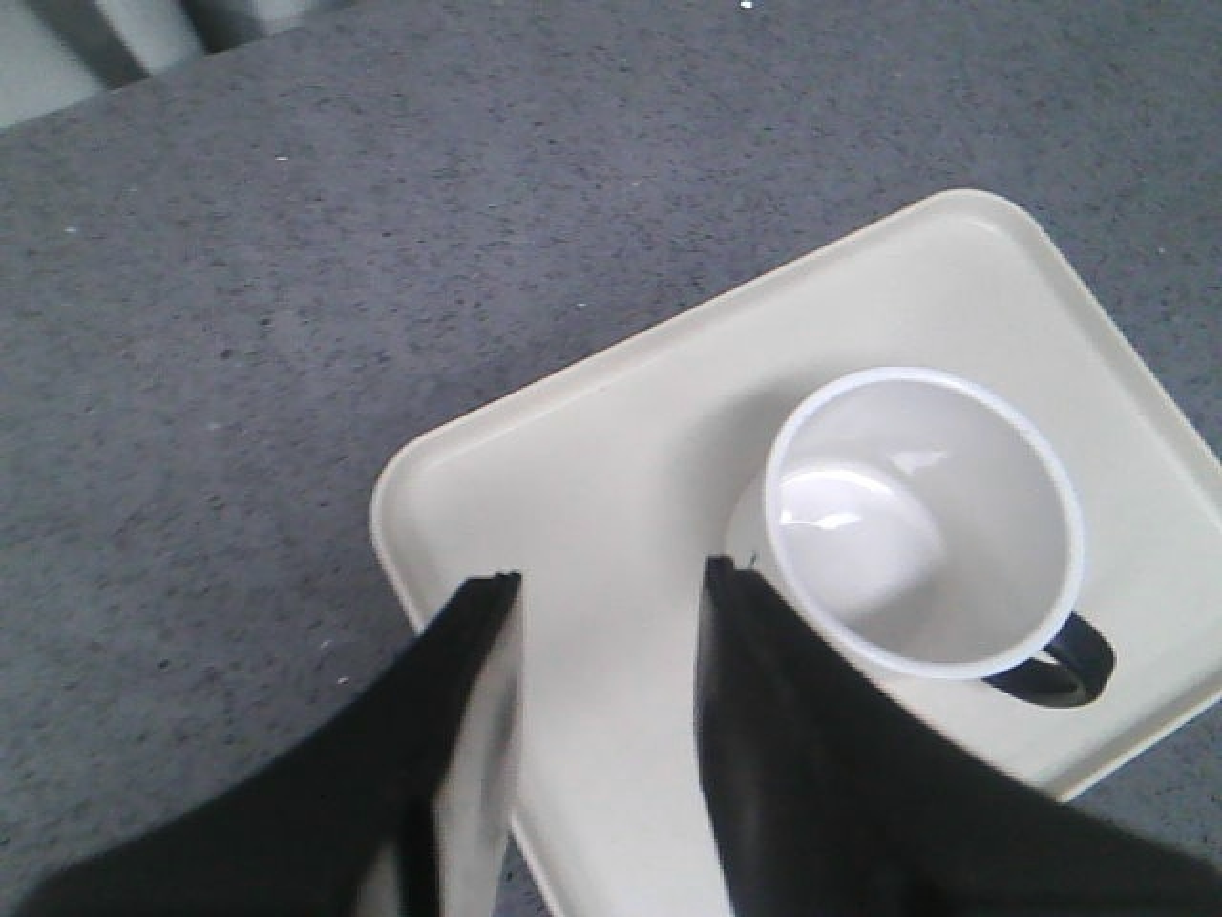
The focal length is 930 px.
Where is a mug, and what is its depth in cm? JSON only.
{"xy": [909, 514], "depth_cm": 35.8}
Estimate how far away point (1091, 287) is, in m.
0.408
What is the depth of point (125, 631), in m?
0.330
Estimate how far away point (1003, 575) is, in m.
0.306
